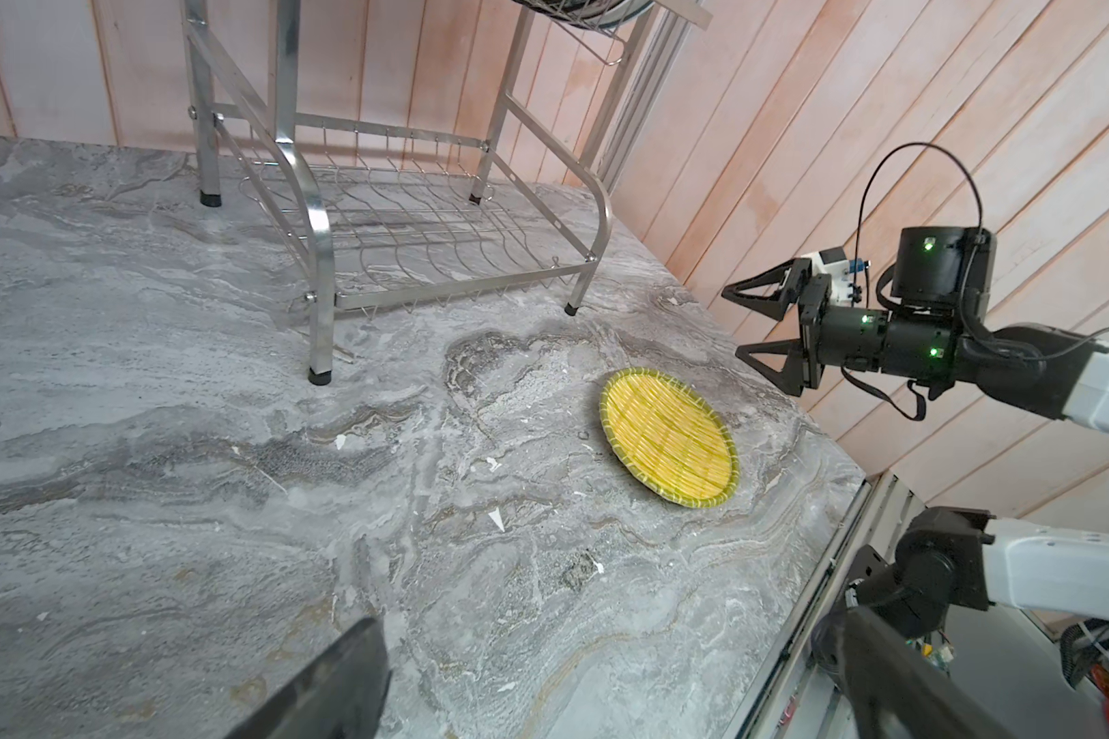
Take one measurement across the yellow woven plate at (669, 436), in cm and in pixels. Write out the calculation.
Real span ≈ 17.8 cm
Edges: (609, 378), (728, 497)
Span in the image = √((728 − 609)² + (497 − 378)²) = 168 px
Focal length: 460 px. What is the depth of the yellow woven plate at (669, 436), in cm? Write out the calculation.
Depth = focal length × real span / span in the image = 460 × 17.8 / 168 = 48.7 cm
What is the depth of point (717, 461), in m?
0.53
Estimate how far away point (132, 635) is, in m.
0.23
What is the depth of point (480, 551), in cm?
34.4
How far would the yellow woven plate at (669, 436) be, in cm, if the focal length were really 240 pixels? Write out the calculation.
Depth = focal length × real span / span in the image = 240 × 17.8 / 168 = 25.4 cm
